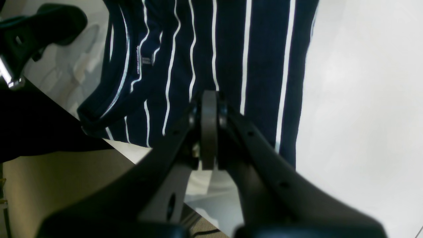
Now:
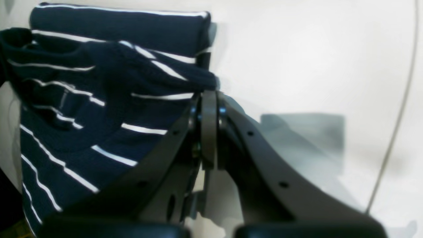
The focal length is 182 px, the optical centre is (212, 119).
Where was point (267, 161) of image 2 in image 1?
on the gripper
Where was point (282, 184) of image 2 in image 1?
on the gripper
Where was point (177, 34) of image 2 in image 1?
out of view
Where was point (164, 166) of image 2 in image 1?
on the gripper
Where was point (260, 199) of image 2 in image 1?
on the gripper
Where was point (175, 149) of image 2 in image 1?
on the gripper
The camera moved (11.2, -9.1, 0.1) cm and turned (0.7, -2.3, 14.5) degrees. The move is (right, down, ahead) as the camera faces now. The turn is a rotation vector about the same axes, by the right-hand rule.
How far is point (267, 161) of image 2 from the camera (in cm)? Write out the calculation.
In image 1: it moves with the camera, so can't triangulate
Depth by eye ≈ 6.6 cm
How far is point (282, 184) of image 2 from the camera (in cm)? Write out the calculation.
In image 1: it moves with the camera, so can't triangulate
Depth by eye ≈ 5.8 cm
